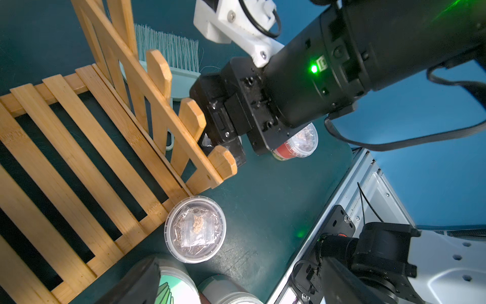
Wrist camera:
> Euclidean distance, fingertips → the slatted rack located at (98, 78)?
27.1 cm
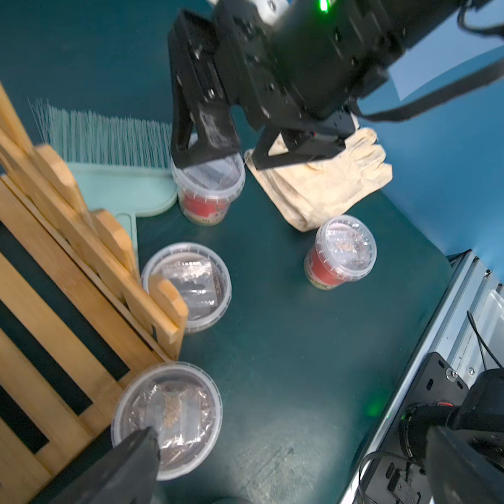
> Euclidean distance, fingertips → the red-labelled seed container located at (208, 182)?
22.0 cm
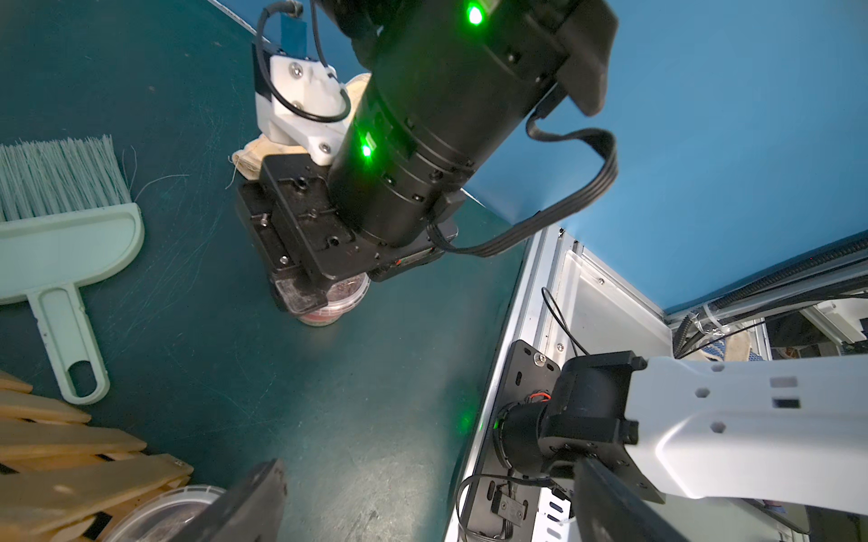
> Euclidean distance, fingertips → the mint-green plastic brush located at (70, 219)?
30.6 cm
